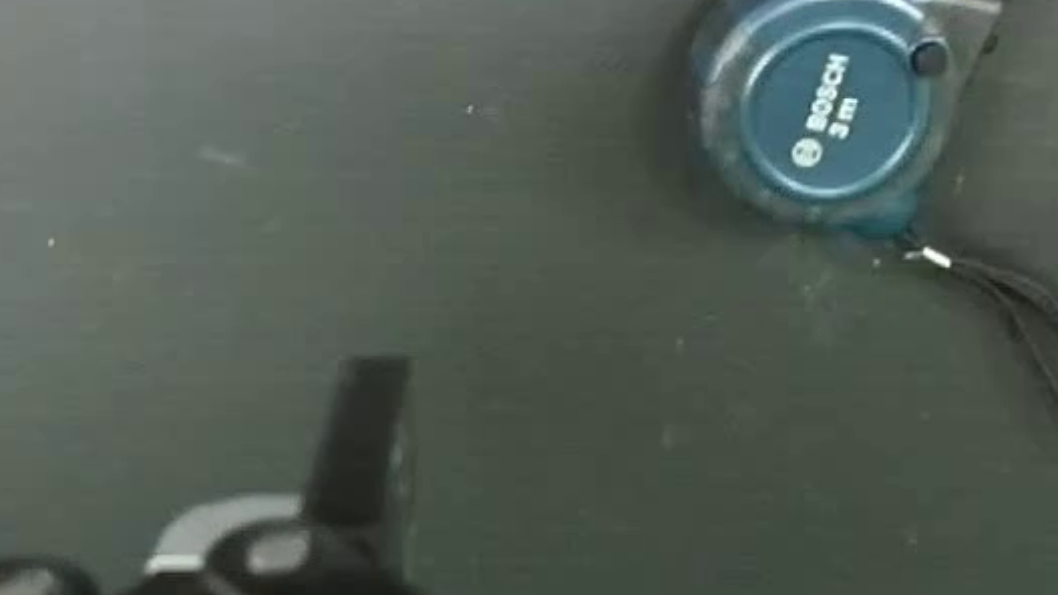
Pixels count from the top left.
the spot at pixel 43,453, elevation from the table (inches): 0.0
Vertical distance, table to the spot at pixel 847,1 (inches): 1.3
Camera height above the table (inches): 13.7
